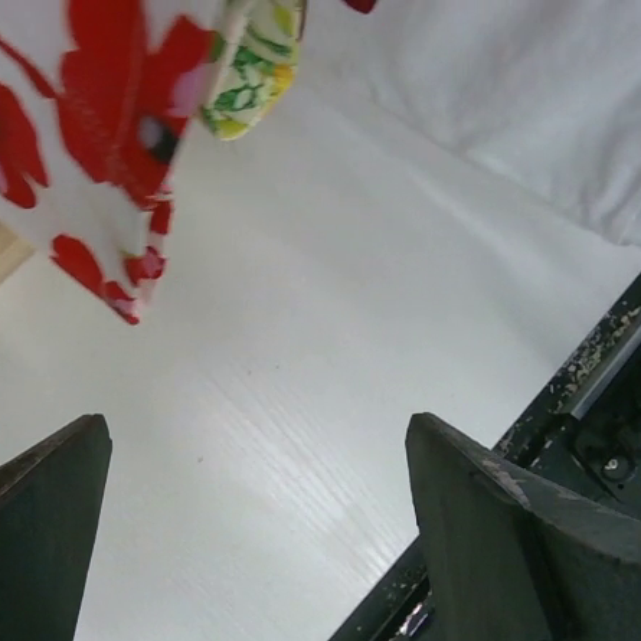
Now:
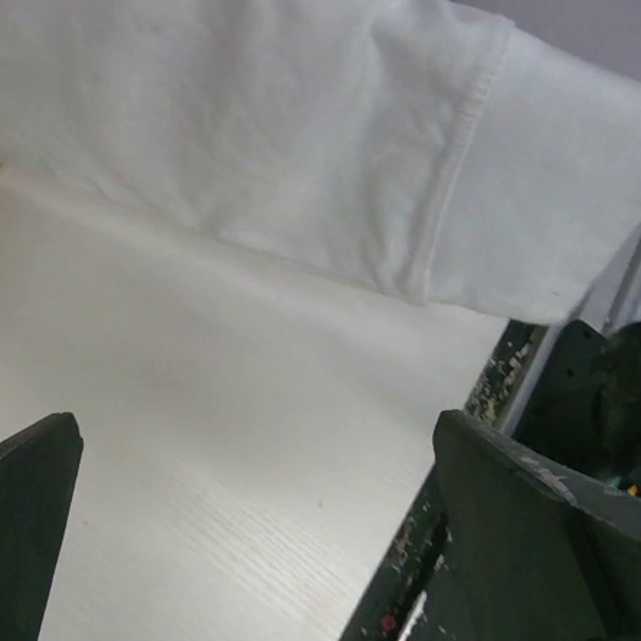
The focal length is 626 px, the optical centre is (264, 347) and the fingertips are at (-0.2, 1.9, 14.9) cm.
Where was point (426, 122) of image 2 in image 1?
out of view
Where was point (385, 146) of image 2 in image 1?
out of view
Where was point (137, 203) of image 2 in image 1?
[403, 112]
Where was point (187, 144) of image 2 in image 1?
[475, 74]
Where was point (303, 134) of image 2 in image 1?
[578, 86]
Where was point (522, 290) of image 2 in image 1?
out of view
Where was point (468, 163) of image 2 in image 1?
out of view
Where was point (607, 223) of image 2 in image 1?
out of view
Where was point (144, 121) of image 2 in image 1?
[447, 48]
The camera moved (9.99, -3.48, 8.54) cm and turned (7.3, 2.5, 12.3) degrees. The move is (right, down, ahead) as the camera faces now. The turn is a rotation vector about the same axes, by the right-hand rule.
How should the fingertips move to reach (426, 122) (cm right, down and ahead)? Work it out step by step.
Match in image 1: out of view, so can't triangulate
Estimated depth ≈ 22.2 cm
Right of the camera = (x - centre x) * depth / focal length = (426 - 264) * 22.2 / 626 = 5.7 cm
Down from the camera = (y - centre y) * depth / focal length = (122 - 347) * 22.2 / 626 = -8.0 cm
From the fingertips = (right, down, depth) - fingertips = (5.7, -8.0, 22.2) - (-0.2, 1.9, 14.9) = (5.9, -9.9, 7.3) cm
If I closed now, would that point be between the fingertips? no
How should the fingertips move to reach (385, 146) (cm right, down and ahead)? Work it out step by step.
Match in image 1: out of view, so can't triangulate
Estimated depth ≈ 23.5 cm
Right of the camera = (x - centre x) * depth / focal length = (385 - 264) * 23.5 / 626 = 4.5 cm
Down from the camera = (y - centre y) * depth / focal length = (146 - 347) * 23.5 / 626 = -7.5 cm
From the fingertips = (right, down, depth) - fingertips = (4.5, -7.5, 23.5) - (-0.2, 1.9, 14.9) = (4.7, -9.4, 8.6) cm
If I closed now, would that point be between the fingertips? no
